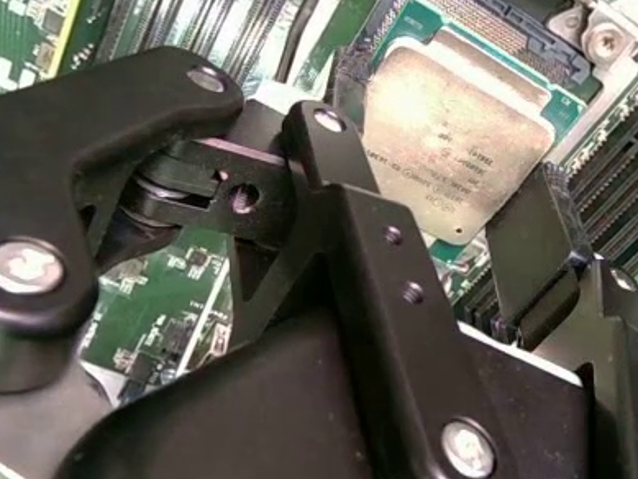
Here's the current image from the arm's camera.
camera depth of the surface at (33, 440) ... 0.064 metres.
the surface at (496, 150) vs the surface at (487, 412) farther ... The surface at (496, 150).
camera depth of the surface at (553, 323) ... 0.123 metres.
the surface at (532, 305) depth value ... 0.133 metres.
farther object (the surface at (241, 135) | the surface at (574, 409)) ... The surface at (241, 135).
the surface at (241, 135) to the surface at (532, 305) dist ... 0.068 metres.
